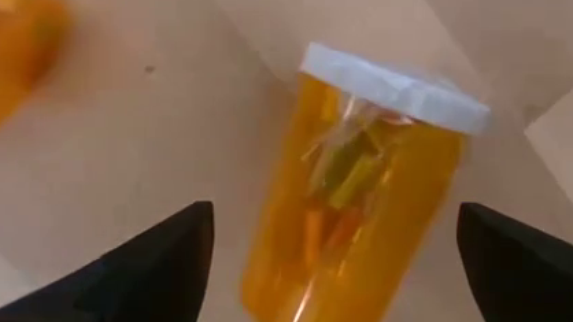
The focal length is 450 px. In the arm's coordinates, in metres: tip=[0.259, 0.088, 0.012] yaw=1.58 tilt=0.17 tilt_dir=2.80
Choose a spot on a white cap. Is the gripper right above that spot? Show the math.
White cap: pixel (394, 88)
Where the gripper would land: (345, 220)
Gap right in the picture ≈ 0.006 m
Gap up in the picture ≈ 0.034 m
Picture right, in the arm's axes = (cos(yaw), sin(yaw)) = (cos(1.58), sin(1.58)) = (-0.009, 1.000)
Picture up, in the arm's axes = (-sin(yaw), cos(yaw)) = (-1.000, -0.009)
Move = gap right * picture right + gap up * picture up = 0.006 * (-0.009, 1.000) + 0.034 * (-1.000, -0.009) = (-0.034, 0.006) m
Target = tip + move = (0.259, 0.088) + (-0.034, 0.006) = (0.225, 0.094) m
Distance to move = sqrt((-0.034)^2 + 0.006^2) = 0.035 m
Lined up (within 0.02 m)? 0.035 >= 0.02, so no
